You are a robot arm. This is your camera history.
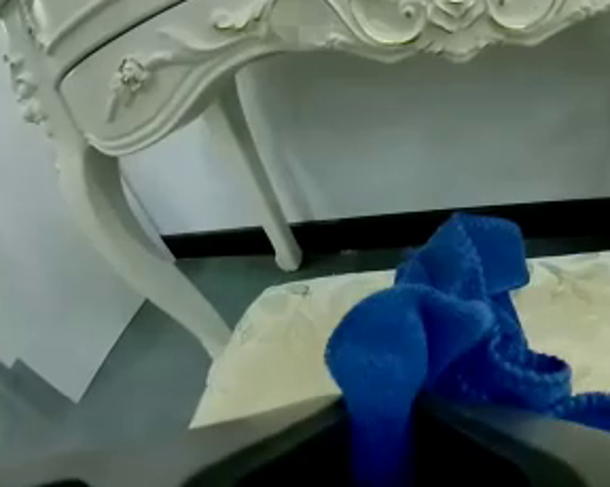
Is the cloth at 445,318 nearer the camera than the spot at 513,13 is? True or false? true
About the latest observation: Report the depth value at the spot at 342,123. 673 mm
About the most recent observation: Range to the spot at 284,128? 729 mm
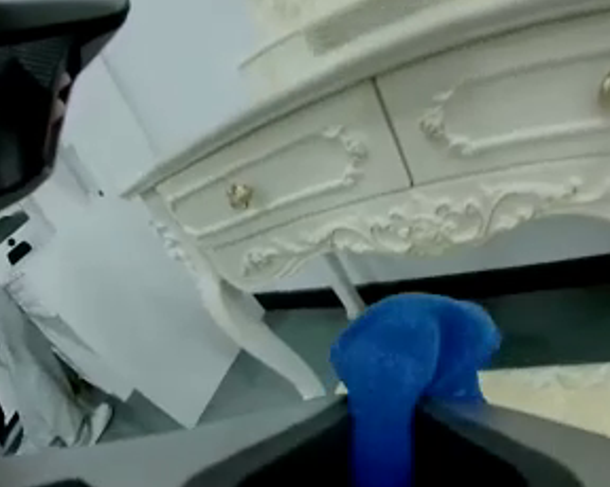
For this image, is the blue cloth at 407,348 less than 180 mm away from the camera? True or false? true
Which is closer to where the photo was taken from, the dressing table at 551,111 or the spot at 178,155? the dressing table at 551,111
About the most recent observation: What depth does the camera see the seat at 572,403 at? 210 mm
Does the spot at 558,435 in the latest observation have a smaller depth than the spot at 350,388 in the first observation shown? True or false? true
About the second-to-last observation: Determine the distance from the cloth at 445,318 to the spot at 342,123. 648 mm
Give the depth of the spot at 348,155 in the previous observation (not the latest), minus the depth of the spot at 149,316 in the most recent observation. -348 mm
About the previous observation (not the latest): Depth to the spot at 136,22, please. 218 mm
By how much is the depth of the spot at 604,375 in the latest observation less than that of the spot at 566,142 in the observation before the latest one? 293 mm
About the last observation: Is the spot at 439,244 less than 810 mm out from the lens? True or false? true
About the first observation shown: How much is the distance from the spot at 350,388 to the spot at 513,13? 222 mm
